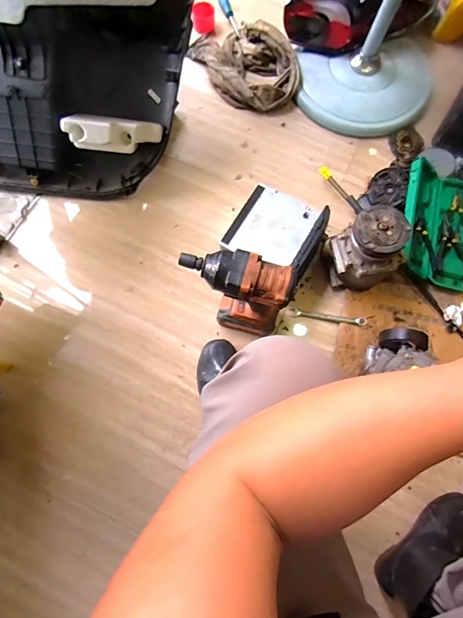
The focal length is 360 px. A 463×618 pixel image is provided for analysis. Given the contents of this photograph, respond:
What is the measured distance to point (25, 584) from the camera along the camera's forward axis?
662mm

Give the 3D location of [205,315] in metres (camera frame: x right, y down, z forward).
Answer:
(-0.060, 0.016, 0.828)

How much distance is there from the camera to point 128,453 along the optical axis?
746 mm

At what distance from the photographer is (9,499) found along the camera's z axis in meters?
0.706

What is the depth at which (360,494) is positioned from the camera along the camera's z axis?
0.219 metres

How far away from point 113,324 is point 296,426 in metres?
0.665

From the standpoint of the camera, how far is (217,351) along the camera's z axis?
2.565ft

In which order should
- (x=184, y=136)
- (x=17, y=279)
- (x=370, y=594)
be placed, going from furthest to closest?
(x=184, y=136) > (x=17, y=279) > (x=370, y=594)

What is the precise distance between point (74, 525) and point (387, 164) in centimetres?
111.7

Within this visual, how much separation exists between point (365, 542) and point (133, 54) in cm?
116.4

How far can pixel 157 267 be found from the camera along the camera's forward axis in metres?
0.861

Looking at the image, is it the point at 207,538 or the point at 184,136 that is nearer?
the point at 207,538

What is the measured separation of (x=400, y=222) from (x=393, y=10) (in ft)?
1.837

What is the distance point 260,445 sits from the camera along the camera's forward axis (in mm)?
236

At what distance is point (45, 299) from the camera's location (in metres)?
0.853

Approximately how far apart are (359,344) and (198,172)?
596mm

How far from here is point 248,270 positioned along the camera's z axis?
55.9cm

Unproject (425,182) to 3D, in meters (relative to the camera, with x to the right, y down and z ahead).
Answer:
(0.489, -0.320, 0.897)

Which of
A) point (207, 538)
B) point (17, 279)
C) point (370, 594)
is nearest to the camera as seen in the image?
point (207, 538)

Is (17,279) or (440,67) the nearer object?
(17,279)

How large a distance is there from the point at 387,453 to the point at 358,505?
0.120 ft

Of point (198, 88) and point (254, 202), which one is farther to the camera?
point (198, 88)

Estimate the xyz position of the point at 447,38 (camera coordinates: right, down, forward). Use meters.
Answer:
(0.653, -0.820, 1.079)
